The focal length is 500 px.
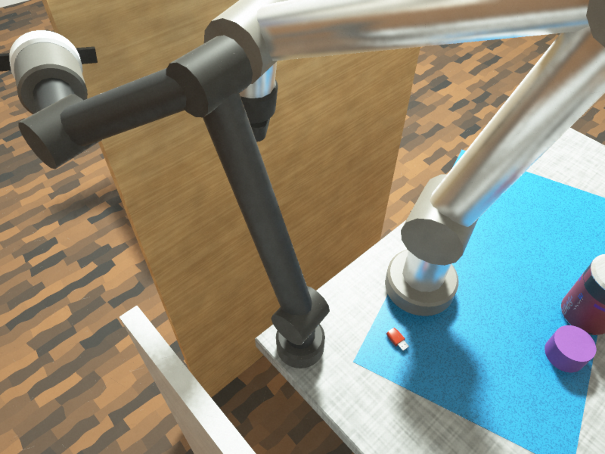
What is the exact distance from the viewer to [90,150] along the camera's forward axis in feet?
7.823

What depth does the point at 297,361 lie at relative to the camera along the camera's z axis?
67.9 cm

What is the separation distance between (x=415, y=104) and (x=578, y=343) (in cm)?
213.2

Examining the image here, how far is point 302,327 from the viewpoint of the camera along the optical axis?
61.9 centimetres

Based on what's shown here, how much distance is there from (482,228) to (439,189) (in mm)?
297

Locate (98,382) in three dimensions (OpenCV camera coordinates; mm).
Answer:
(-679, 518, 1654)

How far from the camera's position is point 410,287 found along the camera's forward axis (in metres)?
0.746

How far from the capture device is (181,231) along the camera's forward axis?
40.24 inches

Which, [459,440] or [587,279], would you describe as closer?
[459,440]

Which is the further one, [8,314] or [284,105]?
[8,314]

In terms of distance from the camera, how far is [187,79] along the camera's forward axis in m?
0.427

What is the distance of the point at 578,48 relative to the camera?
0.413 m

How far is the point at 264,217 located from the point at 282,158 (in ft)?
1.993

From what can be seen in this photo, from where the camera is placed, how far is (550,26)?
41.2 cm

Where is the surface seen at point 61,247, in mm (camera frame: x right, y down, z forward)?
(-977, 81, 2013)

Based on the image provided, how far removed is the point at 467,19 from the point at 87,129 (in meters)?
0.363

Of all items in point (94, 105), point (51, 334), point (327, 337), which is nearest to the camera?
point (94, 105)
